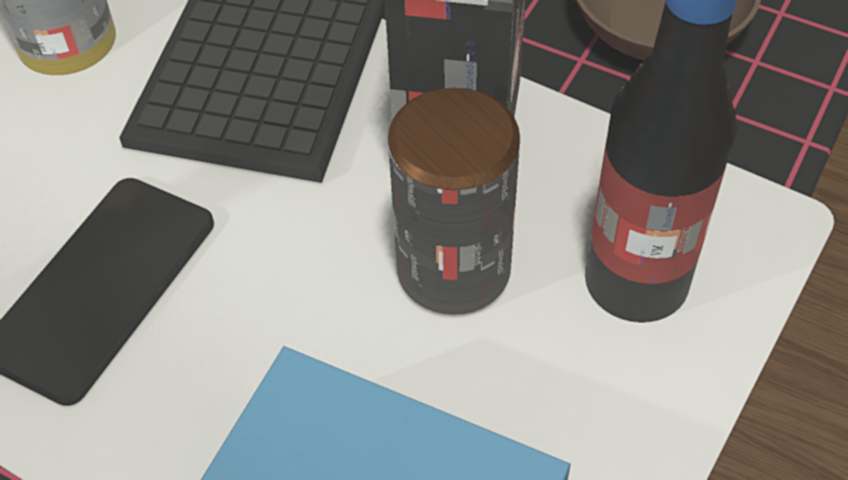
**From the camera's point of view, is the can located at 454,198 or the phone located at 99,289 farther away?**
The phone

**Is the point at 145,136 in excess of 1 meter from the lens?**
No

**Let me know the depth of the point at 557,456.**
0.62 meters

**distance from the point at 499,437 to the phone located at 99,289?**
0.26 meters

